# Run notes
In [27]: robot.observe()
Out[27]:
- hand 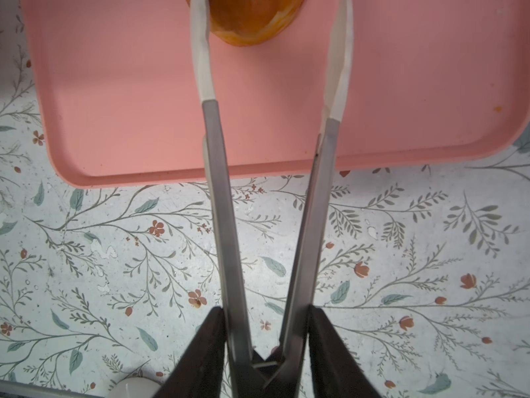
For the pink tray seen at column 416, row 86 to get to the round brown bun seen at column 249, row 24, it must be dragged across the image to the left.
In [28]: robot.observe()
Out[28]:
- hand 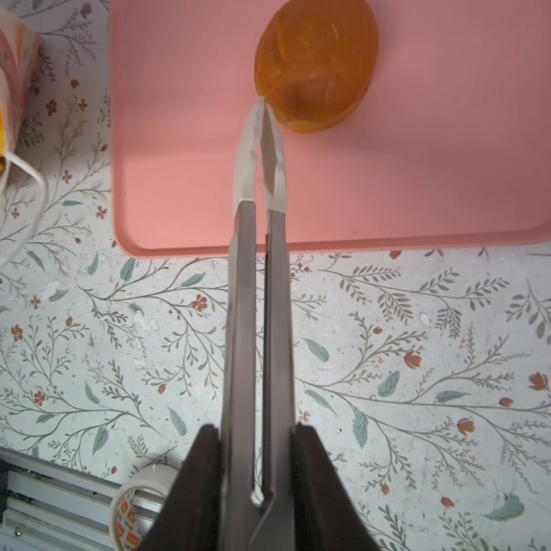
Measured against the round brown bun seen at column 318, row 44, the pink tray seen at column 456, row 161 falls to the right in the image.
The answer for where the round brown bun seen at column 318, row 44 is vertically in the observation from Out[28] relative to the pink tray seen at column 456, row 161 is up.
